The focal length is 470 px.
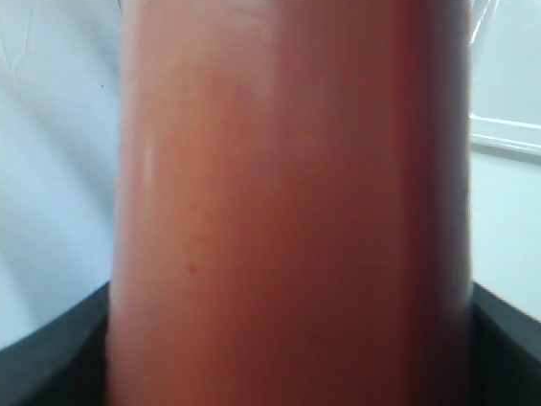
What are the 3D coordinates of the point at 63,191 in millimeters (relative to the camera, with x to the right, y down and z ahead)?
(-420, -23, 974)

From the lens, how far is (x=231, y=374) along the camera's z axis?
7.4cm

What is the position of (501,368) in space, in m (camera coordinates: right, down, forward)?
(0.041, 0.029, 0.084)

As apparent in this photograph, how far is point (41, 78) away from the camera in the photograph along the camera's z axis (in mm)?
949

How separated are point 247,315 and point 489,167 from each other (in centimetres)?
30.9

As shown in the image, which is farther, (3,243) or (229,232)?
(3,243)

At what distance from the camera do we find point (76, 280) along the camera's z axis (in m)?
0.99

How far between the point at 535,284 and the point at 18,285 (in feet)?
2.99

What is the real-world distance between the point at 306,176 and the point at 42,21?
3.449 ft

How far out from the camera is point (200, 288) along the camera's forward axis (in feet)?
0.24

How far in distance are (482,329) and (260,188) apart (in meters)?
0.05

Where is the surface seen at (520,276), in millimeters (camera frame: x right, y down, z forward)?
(162, 47, 308)

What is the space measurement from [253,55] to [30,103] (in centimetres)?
100.0

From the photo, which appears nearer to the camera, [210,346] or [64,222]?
[210,346]

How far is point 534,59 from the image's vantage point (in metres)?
0.31

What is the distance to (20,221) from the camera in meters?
0.93

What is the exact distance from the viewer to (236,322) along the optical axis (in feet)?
0.24

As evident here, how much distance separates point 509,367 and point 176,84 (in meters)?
0.07

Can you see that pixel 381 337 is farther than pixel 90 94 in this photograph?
No

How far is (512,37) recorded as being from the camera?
0.33m

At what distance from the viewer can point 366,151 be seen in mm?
74
